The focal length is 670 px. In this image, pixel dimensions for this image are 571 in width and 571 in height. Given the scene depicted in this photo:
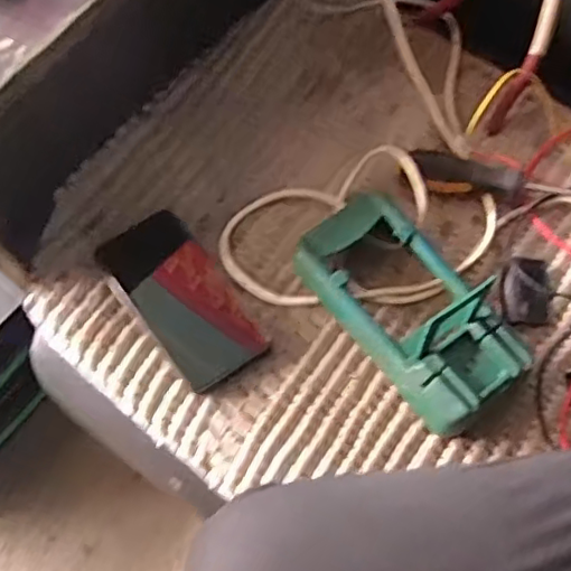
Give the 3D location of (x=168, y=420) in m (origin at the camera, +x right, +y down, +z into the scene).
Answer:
(-0.095, 0.113, 0.548)

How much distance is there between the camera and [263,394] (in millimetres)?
538

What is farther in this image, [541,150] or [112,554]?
[112,554]

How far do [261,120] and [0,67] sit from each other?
9.62 inches

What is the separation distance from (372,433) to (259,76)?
0.364 m

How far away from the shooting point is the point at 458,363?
0.501 meters

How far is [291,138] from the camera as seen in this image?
659 mm

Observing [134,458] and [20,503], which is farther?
[20,503]

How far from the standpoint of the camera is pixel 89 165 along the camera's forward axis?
2.140ft

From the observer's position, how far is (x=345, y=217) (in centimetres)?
55.7

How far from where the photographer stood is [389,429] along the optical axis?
0.527m

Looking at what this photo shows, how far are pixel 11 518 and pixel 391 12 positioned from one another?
2.478 ft

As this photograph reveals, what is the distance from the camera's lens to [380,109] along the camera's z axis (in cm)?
65.6

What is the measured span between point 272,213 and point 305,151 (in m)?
0.073

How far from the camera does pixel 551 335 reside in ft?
1.820

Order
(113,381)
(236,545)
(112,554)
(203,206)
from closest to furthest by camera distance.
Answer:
(236,545) → (113,381) → (203,206) → (112,554)

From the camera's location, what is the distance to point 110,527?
862 millimetres

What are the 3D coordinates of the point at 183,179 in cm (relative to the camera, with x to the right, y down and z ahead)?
(-9.3, -9.4, 64.3)

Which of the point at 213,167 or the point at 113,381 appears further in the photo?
the point at 213,167

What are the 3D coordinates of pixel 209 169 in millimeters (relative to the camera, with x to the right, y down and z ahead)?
(-68, -104, 645)

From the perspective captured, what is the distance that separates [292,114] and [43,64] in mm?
246

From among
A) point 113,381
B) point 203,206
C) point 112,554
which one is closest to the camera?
point 113,381

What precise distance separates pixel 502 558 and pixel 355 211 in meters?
0.315
